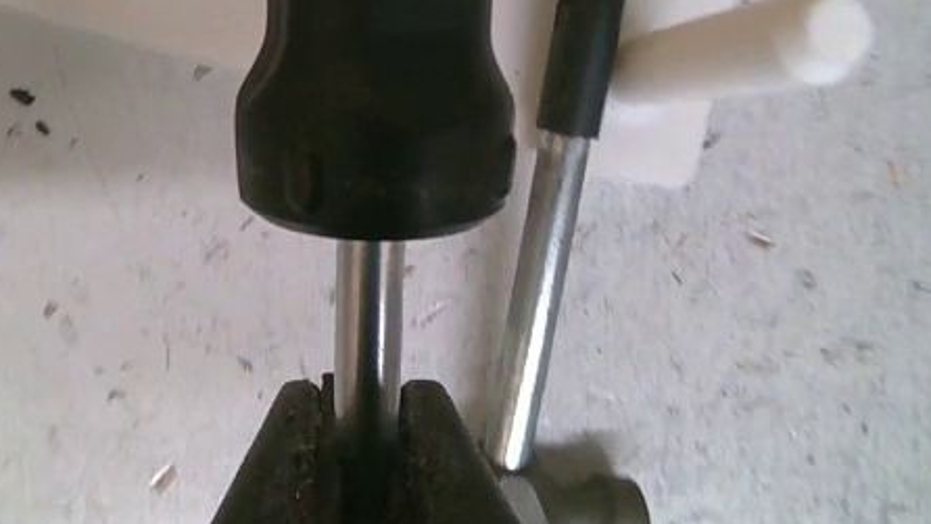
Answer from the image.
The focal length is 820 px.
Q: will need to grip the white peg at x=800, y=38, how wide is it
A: Around 1.3 cm
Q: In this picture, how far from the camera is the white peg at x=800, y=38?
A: Around 10.7 cm
